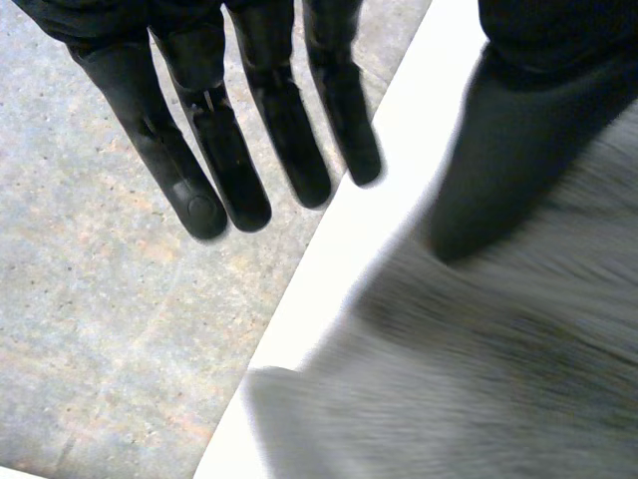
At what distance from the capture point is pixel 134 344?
426mm

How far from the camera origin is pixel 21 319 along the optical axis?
15.48 inches

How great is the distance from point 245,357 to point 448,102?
348 mm

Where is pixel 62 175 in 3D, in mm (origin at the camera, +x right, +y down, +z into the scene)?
(-265, -70, 399)

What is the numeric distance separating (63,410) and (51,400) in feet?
0.053

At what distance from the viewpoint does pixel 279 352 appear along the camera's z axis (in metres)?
0.391

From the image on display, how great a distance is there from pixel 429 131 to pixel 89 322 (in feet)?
1.281

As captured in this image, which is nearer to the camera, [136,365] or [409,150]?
[409,150]

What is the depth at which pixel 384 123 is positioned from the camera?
0.448 metres

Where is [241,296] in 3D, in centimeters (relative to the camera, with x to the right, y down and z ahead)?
(-9.2, 6.3, 45.9)

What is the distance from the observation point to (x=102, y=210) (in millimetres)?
411

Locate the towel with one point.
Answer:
(498, 379)

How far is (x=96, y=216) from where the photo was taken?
41.0 centimetres

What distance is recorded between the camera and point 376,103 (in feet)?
1.638

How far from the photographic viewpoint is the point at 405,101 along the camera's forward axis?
417 millimetres

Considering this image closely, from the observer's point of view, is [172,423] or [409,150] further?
[172,423]

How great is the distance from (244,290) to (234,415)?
0.447 ft
